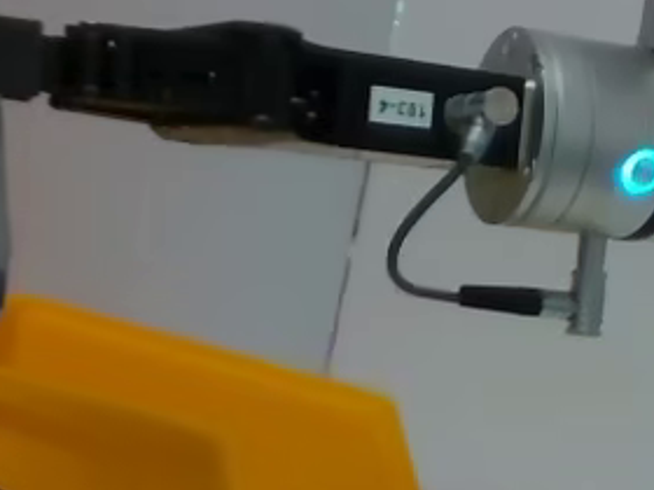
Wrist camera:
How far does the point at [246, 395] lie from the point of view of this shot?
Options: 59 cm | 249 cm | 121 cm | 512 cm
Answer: 59 cm
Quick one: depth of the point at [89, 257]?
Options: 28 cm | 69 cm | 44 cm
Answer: 69 cm
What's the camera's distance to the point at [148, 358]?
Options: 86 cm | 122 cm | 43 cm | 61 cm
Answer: 61 cm
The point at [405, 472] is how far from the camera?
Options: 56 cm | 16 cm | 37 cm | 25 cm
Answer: 56 cm
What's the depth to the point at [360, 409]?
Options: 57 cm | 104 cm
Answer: 57 cm
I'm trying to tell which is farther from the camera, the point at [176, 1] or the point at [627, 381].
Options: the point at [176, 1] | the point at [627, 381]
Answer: the point at [627, 381]
